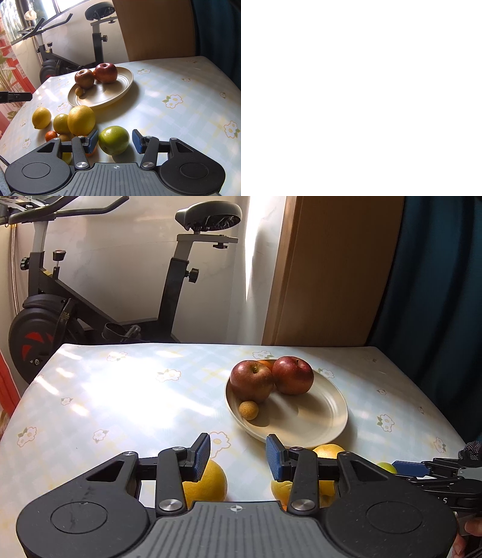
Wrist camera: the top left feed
<question>Find the true width of the green apple at column 114, row 140. Measure in centimeters.</question>
<answer>3.9</answer>
<question>Guess how far the lemon at column 41, row 115 is from the lens. Measure in centimeters.</question>
<answer>25.1</answer>
